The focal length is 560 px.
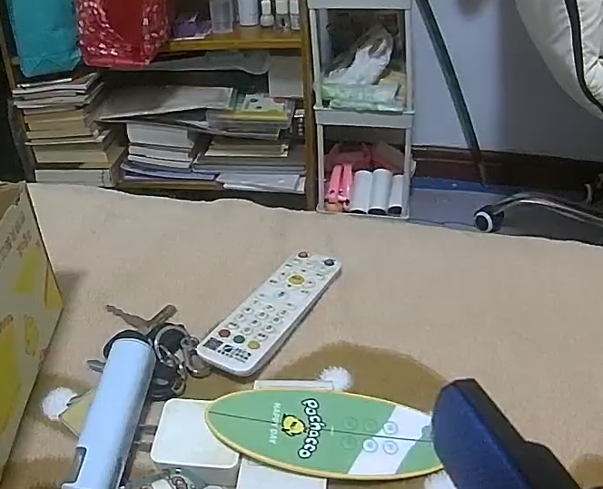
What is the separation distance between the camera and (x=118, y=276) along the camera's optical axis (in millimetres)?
437

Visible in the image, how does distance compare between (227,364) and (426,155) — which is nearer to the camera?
(227,364)

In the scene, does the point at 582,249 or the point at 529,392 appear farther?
the point at 582,249

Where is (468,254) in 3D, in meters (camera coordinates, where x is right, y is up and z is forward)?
(0.144, -0.009, 0.467)

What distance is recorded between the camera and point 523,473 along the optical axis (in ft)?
0.258

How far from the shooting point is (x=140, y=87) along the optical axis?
3.834 feet

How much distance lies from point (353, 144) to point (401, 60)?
0.776 feet

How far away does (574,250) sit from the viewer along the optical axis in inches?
18.60

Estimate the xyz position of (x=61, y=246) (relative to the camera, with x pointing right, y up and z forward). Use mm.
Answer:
(-216, -3, 474)

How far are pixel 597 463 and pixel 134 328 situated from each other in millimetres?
324

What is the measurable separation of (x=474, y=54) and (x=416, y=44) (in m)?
0.143

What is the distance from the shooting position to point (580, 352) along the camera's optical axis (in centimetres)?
36.1

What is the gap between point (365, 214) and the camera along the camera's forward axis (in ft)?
3.807

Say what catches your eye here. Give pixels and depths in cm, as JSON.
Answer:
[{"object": "white remote", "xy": [272, 315], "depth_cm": 38.0}, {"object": "pale blue cylinder", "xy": [113, 417], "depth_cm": 29.6}, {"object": "green oval card", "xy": [325, 435], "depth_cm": 29.0}]

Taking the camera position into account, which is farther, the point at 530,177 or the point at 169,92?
the point at 530,177

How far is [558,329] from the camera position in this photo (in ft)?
1.256

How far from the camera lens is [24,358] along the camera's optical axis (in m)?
0.321

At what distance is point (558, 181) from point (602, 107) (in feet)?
2.452
